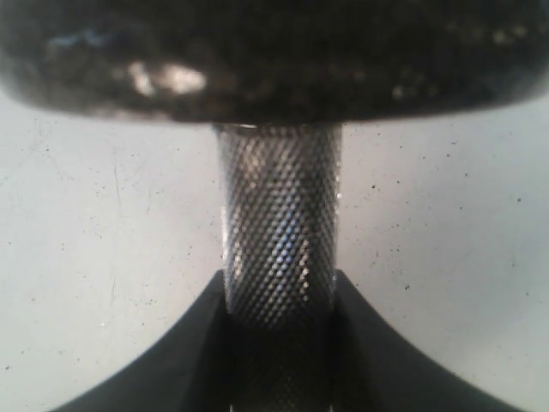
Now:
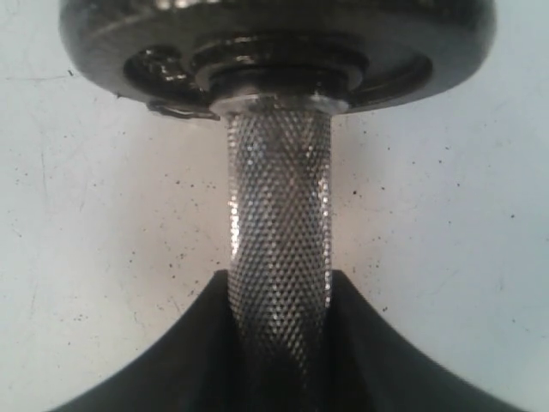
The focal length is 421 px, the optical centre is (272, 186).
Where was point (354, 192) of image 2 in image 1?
[373, 186]
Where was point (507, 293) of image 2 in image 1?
[519, 269]
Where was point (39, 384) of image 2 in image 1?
[120, 359]
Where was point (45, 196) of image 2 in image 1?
[119, 204]
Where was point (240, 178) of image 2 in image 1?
moved
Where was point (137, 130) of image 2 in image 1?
[188, 146]
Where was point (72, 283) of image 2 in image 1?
[143, 274]
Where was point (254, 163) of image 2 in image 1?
moved
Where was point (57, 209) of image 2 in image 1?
[128, 213]
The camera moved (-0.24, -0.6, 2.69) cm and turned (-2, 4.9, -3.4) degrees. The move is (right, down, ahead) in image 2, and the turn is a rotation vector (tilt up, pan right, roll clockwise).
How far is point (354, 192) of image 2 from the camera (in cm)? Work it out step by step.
Match in image 1: (373, 186)
Lens distortion: small
Corrected for the turn = (373, 186) rotated by (2, -4.9, 3.4) degrees = (336, 176)
Shift in x = 336 - 354 = -18 px
Pixels from centre = 336 - 272 = 64 px
Depth = (focal length * move right - pixels from centre * move ahead) / shift = (421 * (-0.24) - 64 * 2.69) / (-18) = (-101.04 - 172.16) / (-18) = -273.2 / (-18) = 15.2 cm
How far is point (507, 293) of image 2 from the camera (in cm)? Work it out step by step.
Match in image 1: (519, 269)
Lens distortion: small
Corrected for the turn = (519, 269) rotated by (2, -4.9, 3.4) degrees = (467, 263)
Shift in x = 467 - 507 = -40 px
Pixels from centre = 467 - 272 = 195 px
Depth = (focal length * move right - pixels from centre * move ahead) / shift = (421 * (-0.24) - 195 * 2.69) / (-40) = (-101.04 - 524.55) / (-40) = -625.59 / (-40) = 15.6 cm
